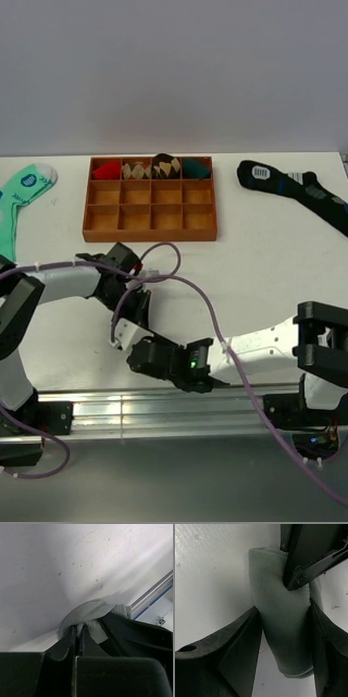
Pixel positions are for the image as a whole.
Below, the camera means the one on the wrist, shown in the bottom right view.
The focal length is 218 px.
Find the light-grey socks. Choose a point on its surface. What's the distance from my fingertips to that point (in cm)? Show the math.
Where the fingertips would meet: pixel (285, 609), depth ≈ 14.9 cm
Light-grey socks: pixel (281, 610), depth ≈ 13.4 cm
Ahead = object depth − fingertip depth = 13.4 − 14.9 = -1.5 cm
Right of the fingertips ≈ -0.2 cm
Down from the fingertips ≈ -0.1 cm
Straight-line distance = √(ahead² + right² + down²) = √((-1.5)² + (-0.2)² + (-0.1)²) = 1.5 cm
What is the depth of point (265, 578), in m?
0.133
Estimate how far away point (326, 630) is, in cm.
9.7
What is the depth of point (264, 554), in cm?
13.3
